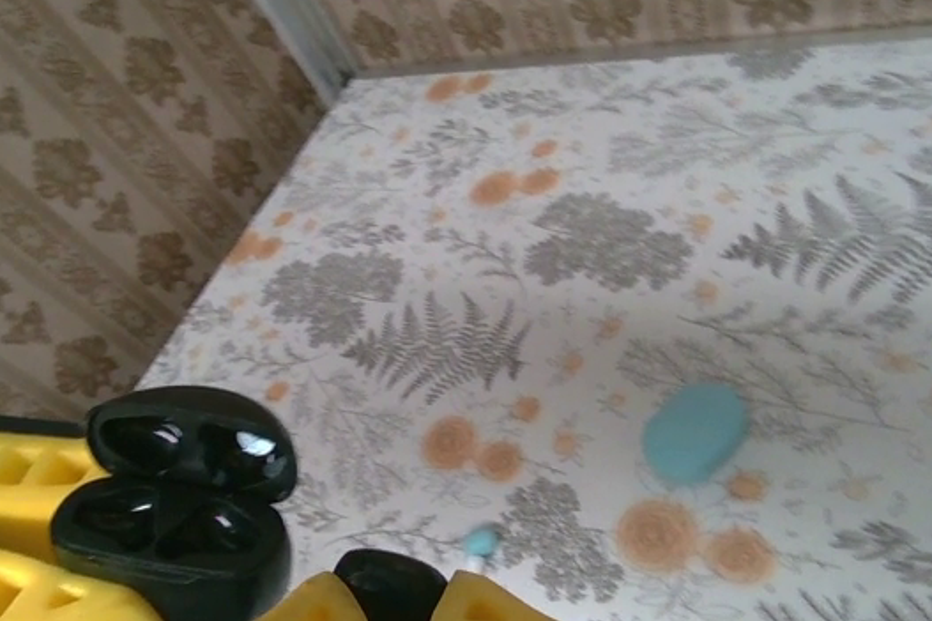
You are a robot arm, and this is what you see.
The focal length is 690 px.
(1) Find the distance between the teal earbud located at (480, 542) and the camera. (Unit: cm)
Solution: The teal earbud located at (480, 542) lies at roughly 41.2 centimeters from the camera.
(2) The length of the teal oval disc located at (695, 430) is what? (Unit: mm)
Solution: At its longest, the teal oval disc located at (695, 430) measures roughly 62 millimeters.
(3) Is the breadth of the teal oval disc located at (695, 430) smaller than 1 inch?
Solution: no
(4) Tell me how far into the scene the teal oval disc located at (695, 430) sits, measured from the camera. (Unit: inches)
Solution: The camera sees the teal oval disc located at (695, 430) at a depth of 14.6 inches.
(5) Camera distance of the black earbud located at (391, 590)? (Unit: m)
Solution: Along the camera's viewing axis, the black earbud located at (391, 590) is 0.087 meters out.
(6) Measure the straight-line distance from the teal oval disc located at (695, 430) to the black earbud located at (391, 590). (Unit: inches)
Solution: The teal oval disc located at (695, 430) and the black earbud located at (391, 590) are 13.0 inches apart.
